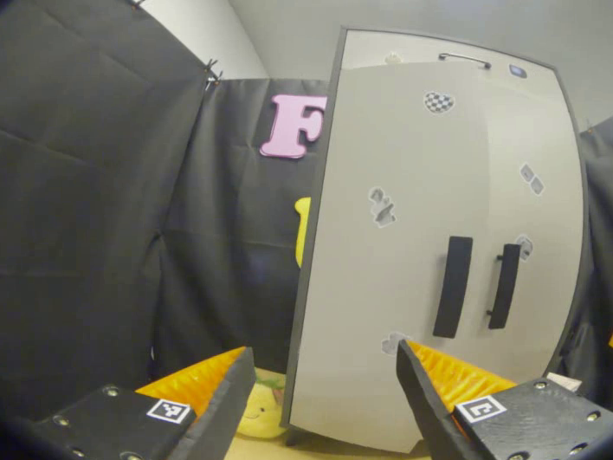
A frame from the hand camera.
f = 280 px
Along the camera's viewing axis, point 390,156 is 43 cm out.
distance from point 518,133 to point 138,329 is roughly 144 cm
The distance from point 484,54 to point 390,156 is 43 cm.
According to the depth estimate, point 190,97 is 118 cm from the camera.
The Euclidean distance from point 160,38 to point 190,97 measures 42 cm.
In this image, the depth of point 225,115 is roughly 125 cm.
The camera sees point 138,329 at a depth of 95 cm.
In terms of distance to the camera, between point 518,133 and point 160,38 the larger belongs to point 160,38.
